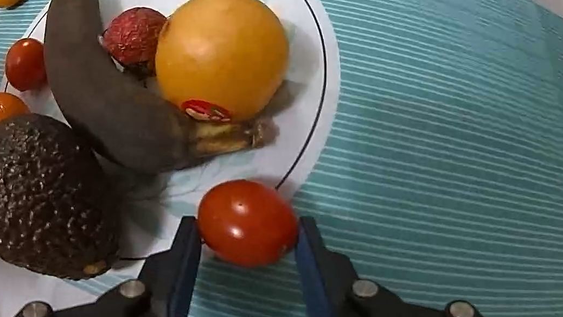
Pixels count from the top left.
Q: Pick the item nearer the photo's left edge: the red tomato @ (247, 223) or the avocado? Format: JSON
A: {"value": "the avocado"}
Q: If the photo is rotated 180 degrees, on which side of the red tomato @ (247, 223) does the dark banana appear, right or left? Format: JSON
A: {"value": "right"}
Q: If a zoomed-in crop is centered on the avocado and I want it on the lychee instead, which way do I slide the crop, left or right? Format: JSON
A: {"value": "right"}
